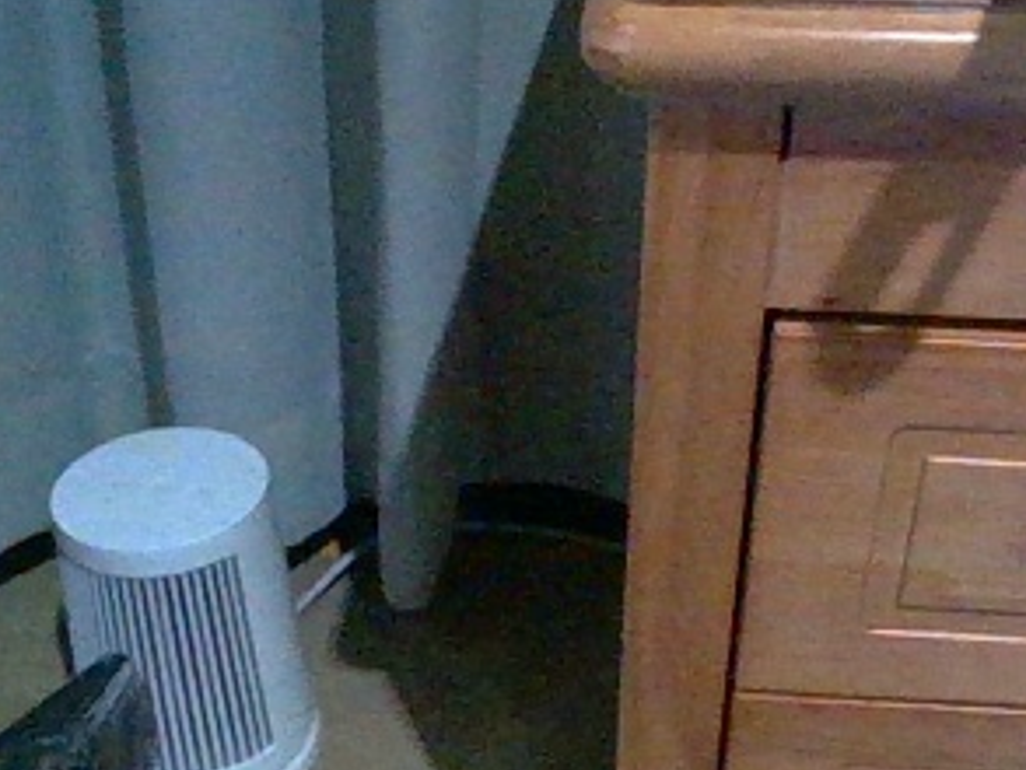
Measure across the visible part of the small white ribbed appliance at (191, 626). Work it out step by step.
Actual span ≈ 11.8 cm
Edges: (73, 652), (295, 605)
Span in pixels = sqrt((295 - 73)^2 + (652 - 605)^2) = 227 px
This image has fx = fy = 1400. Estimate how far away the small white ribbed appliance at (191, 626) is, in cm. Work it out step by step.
Distance = focal length * actual span / span in pixels = 1400 * 11.8 / 227 = 72.8 cm
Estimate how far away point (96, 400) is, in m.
0.890
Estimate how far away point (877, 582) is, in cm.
45.7
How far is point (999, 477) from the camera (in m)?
0.430
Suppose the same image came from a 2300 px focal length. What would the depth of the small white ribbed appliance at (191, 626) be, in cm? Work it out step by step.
Distance = focal length * actual span / span in pixels = 2300 * 11.8 / 227 = 119.6 cm
